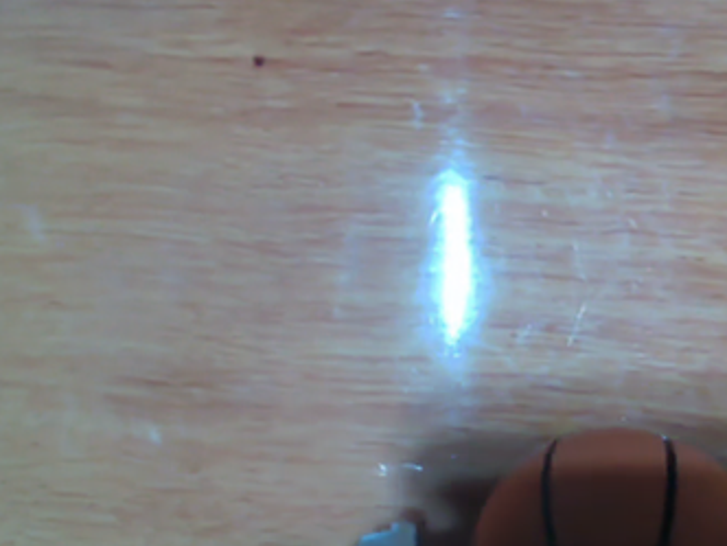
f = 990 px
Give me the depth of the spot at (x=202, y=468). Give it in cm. Looks like 23.8 cm.
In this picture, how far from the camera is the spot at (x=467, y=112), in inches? 9.4 in.
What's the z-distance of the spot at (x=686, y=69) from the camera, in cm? It's about 23.5 cm away.
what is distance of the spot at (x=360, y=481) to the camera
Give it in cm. The camera is 23.3 cm from the spot at (x=360, y=481).
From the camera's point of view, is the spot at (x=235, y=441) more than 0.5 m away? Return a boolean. false
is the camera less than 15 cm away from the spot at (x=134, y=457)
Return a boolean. false
